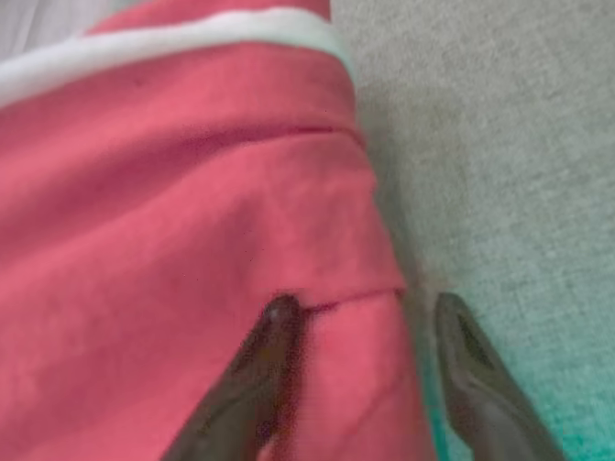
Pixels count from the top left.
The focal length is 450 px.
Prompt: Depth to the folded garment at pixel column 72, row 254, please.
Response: About 108 millimeters from the camera.

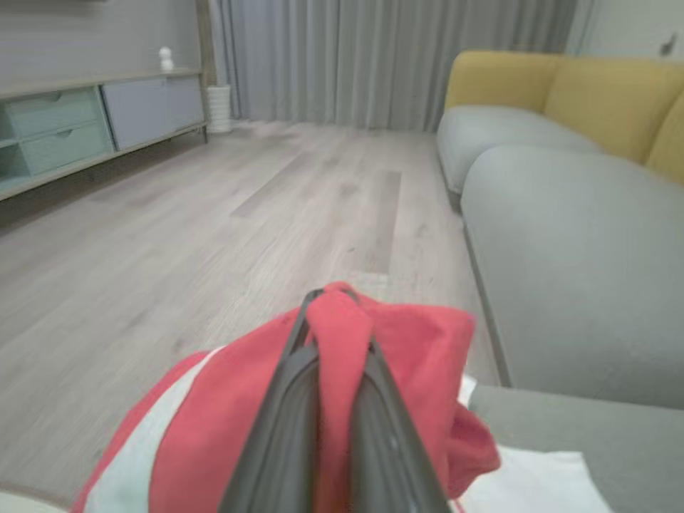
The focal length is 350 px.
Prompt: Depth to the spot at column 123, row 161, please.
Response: About 2202 millimeters from the camera.

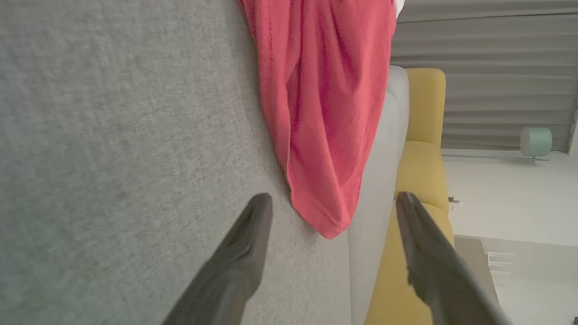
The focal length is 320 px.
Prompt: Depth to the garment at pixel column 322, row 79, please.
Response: About 179 millimeters from the camera.

